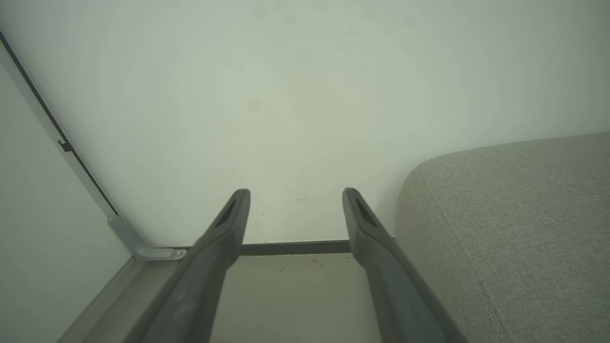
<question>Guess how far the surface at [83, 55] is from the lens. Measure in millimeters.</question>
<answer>Approx. 522mm.</answer>
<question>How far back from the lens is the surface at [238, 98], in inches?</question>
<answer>Approx. 20.6in.</answer>
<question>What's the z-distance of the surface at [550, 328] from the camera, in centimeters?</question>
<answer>Approx. 17.5cm.</answer>
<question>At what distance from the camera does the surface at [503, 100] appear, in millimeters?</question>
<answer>Approx. 435mm.</answer>
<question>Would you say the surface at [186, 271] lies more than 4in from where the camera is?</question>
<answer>Nope.</answer>
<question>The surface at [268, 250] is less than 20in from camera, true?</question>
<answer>Nope.</answer>
